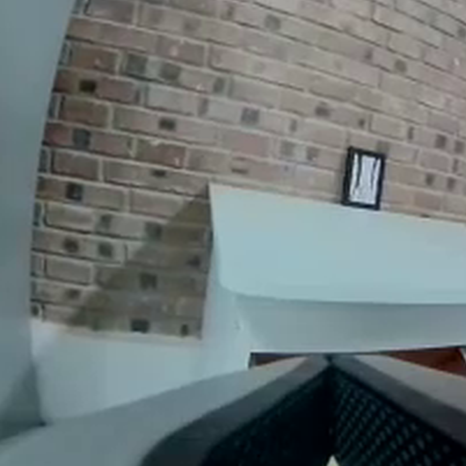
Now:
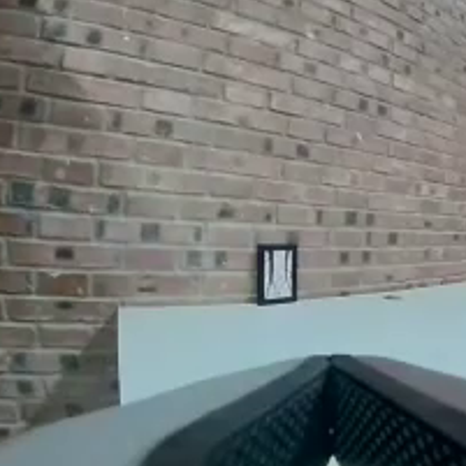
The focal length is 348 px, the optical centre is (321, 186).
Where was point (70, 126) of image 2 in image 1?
[187, 10]
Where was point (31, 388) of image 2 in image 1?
[111, 251]
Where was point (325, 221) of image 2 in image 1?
[416, 138]
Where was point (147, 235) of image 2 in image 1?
[246, 119]
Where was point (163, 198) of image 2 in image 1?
[265, 87]
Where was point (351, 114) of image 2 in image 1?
[449, 39]
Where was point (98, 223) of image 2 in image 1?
[202, 101]
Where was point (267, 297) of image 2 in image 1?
[352, 200]
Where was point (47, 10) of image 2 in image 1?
out of view
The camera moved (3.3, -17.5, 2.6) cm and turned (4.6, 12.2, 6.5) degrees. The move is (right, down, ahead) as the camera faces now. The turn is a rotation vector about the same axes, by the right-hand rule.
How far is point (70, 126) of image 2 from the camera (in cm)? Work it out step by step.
In image 1: (187, 10)
Lens distortion: too large to triangulate
Estimated depth ~ 63.8 cm
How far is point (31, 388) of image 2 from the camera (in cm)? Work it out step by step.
In image 1: (111, 251)
Lens distortion: too large to triangulate
Estimated depth ~ 56.2 cm
